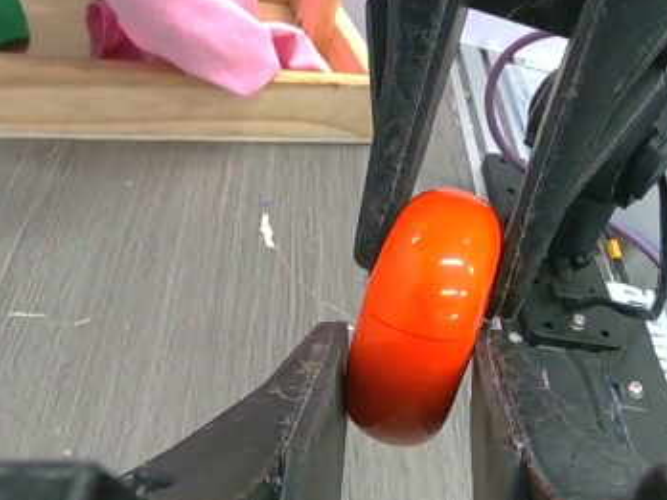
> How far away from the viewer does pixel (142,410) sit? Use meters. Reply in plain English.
0.367m, roughly.
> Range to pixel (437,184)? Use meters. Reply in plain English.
Close to 0.566m.
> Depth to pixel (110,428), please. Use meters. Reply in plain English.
I'd estimate 0.356m.
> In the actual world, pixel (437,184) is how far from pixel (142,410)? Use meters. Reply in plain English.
That's roughly 0.290m.
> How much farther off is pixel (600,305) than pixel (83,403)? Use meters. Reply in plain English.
It's 0.123m deeper.
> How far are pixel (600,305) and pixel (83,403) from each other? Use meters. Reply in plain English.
Just about 0.322m.
